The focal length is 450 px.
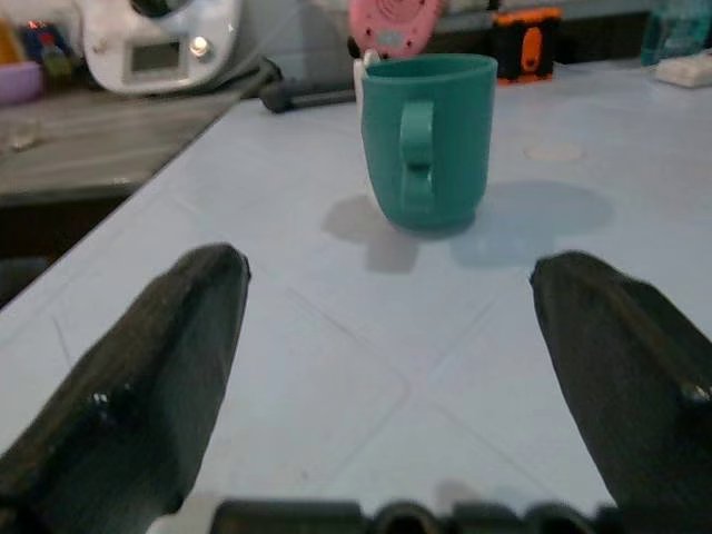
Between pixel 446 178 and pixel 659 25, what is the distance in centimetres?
53.8

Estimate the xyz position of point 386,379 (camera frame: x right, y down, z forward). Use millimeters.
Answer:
(12, 49, 188)

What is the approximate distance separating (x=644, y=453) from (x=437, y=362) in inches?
5.07

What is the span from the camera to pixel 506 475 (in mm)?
147

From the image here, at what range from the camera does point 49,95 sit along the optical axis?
1009 millimetres

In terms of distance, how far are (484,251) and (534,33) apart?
0.474m

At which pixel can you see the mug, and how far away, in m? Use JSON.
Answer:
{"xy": [426, 139], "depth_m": 0.226}

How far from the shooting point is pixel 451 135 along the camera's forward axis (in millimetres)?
241

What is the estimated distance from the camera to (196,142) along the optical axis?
1.829 ft

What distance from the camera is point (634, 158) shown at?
0.360 meters

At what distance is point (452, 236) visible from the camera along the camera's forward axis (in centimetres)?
28.5

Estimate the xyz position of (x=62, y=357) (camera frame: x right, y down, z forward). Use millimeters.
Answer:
(-144, 47, 222)

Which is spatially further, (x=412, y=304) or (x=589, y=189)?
(x=589, y=189)

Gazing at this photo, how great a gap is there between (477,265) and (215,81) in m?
0.718

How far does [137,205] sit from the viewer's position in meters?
0.399

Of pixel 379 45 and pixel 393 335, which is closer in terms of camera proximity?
pixel 393 335

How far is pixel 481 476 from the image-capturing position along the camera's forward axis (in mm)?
148

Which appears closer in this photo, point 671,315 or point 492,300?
point 671,315
